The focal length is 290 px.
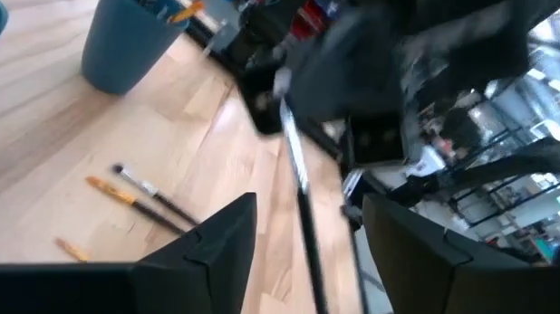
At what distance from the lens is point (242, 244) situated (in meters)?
0.085

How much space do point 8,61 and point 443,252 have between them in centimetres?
39.6

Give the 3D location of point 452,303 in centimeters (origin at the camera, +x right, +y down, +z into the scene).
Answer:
(3.5, 3.0, 5.8)

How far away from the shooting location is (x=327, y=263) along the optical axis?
1.507 ft

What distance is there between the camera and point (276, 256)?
389mm

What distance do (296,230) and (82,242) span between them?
0.954ft

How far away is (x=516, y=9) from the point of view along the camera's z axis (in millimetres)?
143

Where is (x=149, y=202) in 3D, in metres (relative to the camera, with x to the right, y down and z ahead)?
(-0.136, 0.047, 0.306)

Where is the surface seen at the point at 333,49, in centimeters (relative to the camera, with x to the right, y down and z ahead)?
(2.8, -5.7, 15.3)

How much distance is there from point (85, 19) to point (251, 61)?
0.292m

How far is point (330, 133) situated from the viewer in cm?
80.3

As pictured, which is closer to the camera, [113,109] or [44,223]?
[44,223]

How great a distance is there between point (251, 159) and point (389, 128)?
30.2cm

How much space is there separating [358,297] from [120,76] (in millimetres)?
459

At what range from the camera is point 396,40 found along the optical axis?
0.536ft

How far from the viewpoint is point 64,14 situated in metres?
0.386

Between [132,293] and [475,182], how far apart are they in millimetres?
851

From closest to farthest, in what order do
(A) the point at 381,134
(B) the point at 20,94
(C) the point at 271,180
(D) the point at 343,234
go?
(A) the point at 381,134 → (B) the point at 20,94 → (C) the point at 271,180 → (D) the point at 343,234

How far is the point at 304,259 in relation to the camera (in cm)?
42.5

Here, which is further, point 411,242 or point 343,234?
point 343,234

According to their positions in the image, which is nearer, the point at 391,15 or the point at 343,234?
the point at 391,15

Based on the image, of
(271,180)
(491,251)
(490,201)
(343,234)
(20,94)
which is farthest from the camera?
(490,201)

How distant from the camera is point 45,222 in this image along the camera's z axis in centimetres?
22.9
